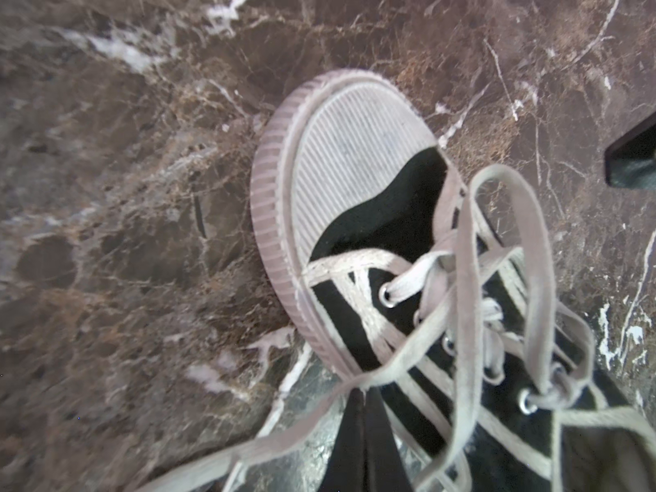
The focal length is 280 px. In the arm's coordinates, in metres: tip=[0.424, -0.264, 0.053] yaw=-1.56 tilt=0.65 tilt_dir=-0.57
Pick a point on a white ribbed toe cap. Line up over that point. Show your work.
White ribbed toe cap: at (350, 153)
Spot straight below the gripper: (324, 364)
Gap right in the picture: about -0.002 m
Gap up in the picture: about 0.083 m
Picture right, in the arm's axes = (cos(yaw), sin(yaw)) = (cos(-1.56), sin(-1.56)) = (0.011, -1.000)
Picture up, in the arm's axes = (-sin(yaw), cos(yaw)) = (1.000, 0.011)
Move = gap right * picture right + gap up * picture up = -0.002 * (0.011, -1.000) + 0.083 * (1.000, 0.011) = (0.083, 0.003) m
Goal = tip + move = (0.424, -0.264) + (0.083, 0.003) = (0.507, -0.261) m
Length of the move = sqrt(0.083^2 + 0.003^2) = 0.083 m
Already lined up (within 0.02 m)? 0.083 >= 0.02, so no
